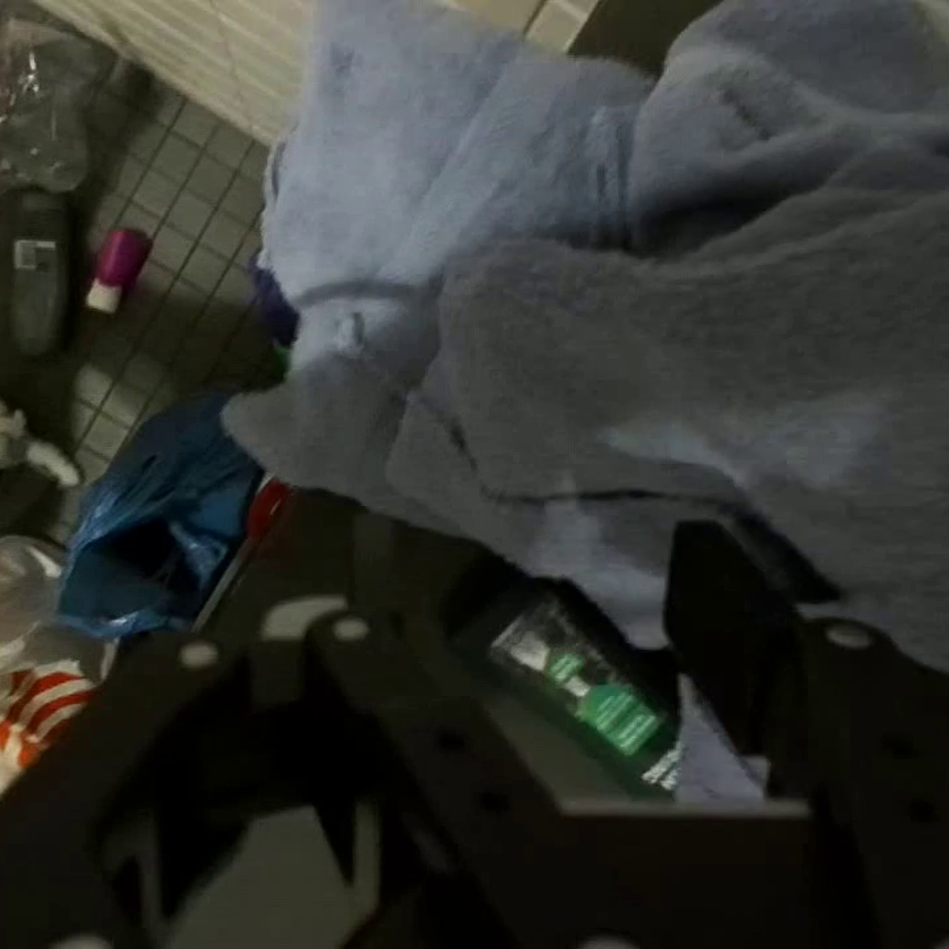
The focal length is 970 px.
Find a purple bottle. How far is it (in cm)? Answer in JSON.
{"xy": [121, 264], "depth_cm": 125.4}
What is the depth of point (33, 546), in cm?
127.7
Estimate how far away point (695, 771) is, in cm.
32.1
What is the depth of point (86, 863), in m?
0.084
